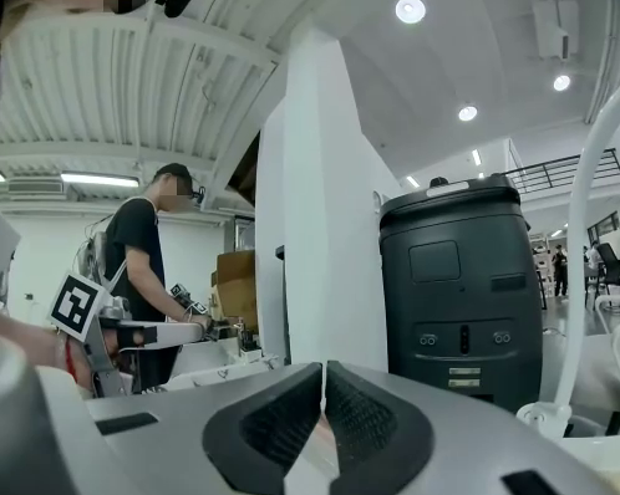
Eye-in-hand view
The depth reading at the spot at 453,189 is 18.4 in.
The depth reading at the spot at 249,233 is 93.4 in.
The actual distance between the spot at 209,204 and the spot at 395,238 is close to 138.9 in.
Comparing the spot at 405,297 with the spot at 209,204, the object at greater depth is the spot at 209,204.
